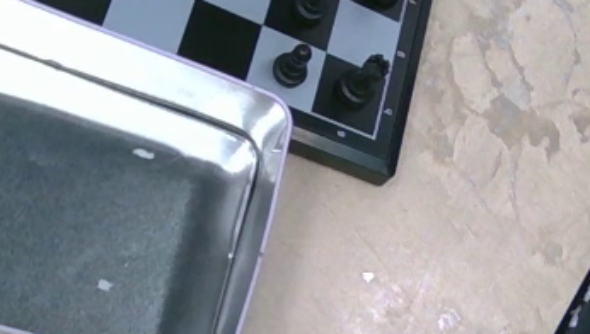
Of pixel (447, 329) and pixel (445, 51), the one in front from the camera's view is pixel (447, 329).
Of pixel (560, 304) and pixel (96, 184), the one in front from the camera's view is pixel (96, 184).
From where the picture was taken, pixel (275, 82) is about 334 millimeters away.
The depth of pixel (181, 109) is 320 millimeters.
The vector from pixel (299, 249) to pixel (275, 82) has a length of 75 millimeters.
The distance from pixel (447, 329) to pixel (445, 51) is 147 millimeters.
From the viewpoint of this photo, pixel (299, 249) is 329 millimeters away.
